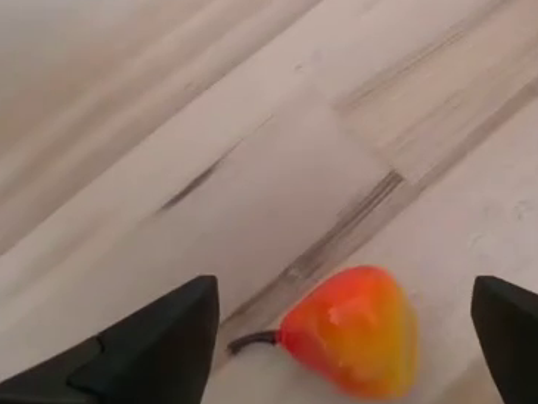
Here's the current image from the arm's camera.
**Need to align with the small orange-red pear-shaped fruit at (348, 332): what's my horizontal and vertical correction? In centimetres, please.**
Left: 0.0 centimeters / down: 0.6 centimeters.

